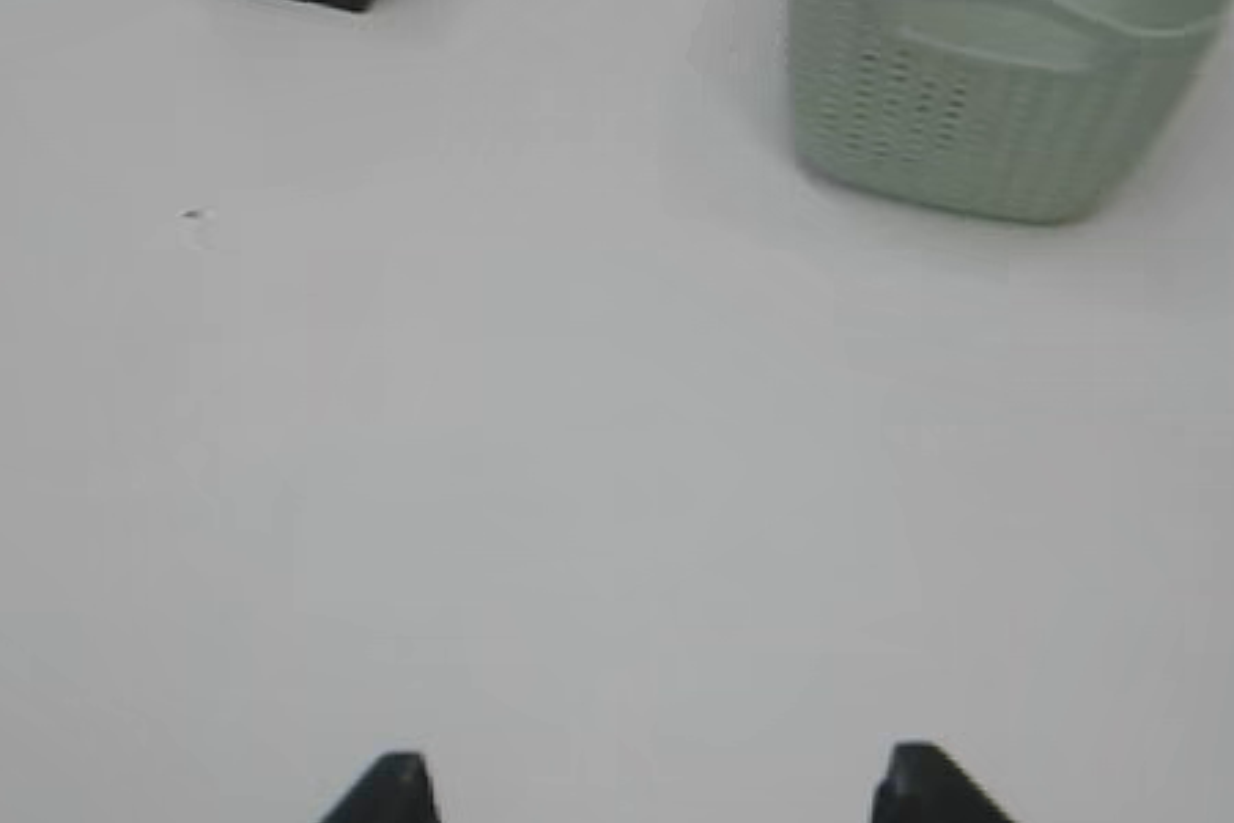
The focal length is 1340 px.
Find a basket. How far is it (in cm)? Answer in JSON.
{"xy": [1015, 53], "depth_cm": 45.0}
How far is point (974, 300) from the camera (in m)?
0.478
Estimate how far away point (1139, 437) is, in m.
0.445
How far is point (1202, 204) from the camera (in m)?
0.516
